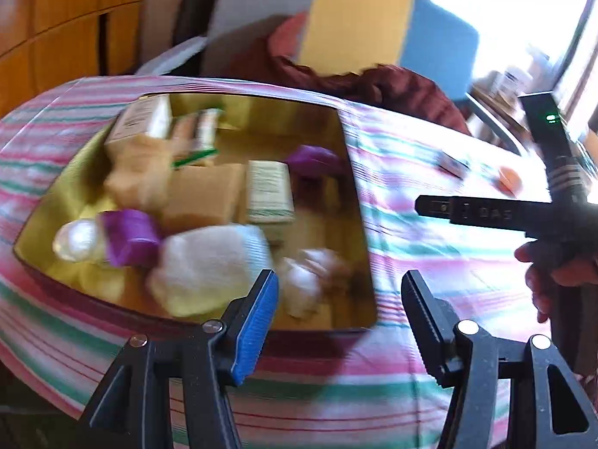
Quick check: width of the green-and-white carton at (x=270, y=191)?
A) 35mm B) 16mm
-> A) 35mm
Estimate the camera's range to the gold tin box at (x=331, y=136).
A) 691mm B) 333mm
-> B) 333mm
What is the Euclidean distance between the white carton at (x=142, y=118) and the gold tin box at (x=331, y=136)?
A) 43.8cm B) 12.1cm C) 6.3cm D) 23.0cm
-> D) 23.0cm
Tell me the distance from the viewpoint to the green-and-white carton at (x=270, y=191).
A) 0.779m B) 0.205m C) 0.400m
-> B) 0.205m
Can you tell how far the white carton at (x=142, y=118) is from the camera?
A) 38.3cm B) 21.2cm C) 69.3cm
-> B) 21.2cm
